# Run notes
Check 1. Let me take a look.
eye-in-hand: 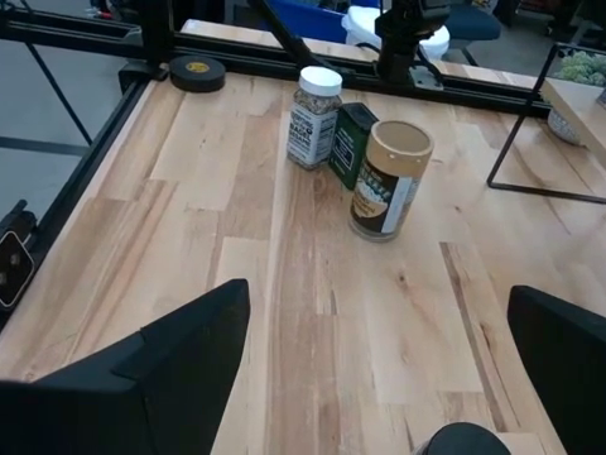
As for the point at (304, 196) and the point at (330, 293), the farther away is the point at (304, 196).
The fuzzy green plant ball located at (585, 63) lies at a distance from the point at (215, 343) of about 69.0 centimeters.
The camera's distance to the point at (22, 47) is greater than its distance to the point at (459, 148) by 178.4 centimeters.
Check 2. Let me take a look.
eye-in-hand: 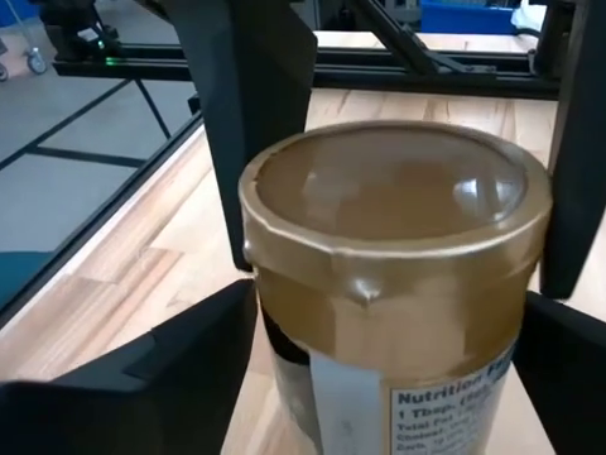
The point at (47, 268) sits 31.5 centimeters from the camera.
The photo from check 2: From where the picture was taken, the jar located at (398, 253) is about 5.6 centimeters away.
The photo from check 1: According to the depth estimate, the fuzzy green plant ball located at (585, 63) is 55.6 centimeters from the camera.
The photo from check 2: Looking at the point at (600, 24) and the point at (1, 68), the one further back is the point at (1, 68).
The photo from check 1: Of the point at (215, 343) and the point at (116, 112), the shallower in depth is the point at (215, 343).
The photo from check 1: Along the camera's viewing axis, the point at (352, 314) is 35.4 centimeters out.
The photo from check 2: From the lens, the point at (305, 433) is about 9.3 centimeters away.
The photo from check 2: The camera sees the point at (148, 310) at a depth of 27.3 centimeters.
